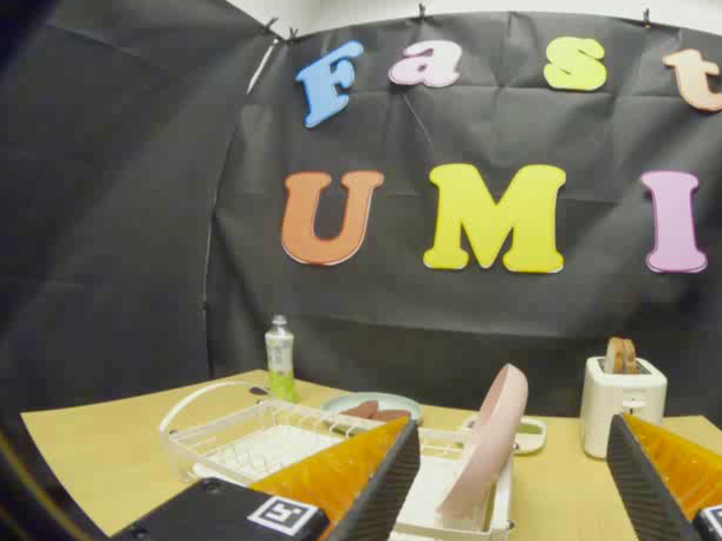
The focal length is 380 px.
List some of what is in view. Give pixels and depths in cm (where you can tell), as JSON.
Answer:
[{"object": "shallow dish", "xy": [373, 408], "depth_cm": 74.9}, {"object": "white toaster", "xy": [622, 404], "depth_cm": 43.4}, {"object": "pink plate", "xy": [489, 442]}, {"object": "white wire basket", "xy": [226, 436]}, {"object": "small green bottle", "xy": [279, 359], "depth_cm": 76.9}, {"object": "white dish rack", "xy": [450, 538], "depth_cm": 23.7}]

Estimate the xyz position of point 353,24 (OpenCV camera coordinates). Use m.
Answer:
(-0.152, -1.024, 1.146)

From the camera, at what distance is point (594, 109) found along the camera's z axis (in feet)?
2.60

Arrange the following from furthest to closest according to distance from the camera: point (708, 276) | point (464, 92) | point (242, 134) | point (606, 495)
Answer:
point (242, 134), point (464, 92), point (708, 276), point (606, 495)

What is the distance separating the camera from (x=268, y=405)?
0.59m

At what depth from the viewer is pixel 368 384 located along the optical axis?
97.2 cm

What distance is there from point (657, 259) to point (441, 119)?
28.35 inches

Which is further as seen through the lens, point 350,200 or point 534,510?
point 350,200

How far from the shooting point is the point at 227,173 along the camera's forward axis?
1190mm

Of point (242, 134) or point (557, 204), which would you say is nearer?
point (557, 204)

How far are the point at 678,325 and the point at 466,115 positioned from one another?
0.85 meters

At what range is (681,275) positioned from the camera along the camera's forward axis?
2.192ft

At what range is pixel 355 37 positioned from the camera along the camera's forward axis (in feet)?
3.71

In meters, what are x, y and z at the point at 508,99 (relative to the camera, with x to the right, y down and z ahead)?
(0.361, -0.548, 0.897)

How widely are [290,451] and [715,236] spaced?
1077 millimetres

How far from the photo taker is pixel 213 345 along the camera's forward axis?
3.780 feet

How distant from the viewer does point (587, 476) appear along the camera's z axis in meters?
0.40

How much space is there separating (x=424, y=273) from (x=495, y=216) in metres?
0.24
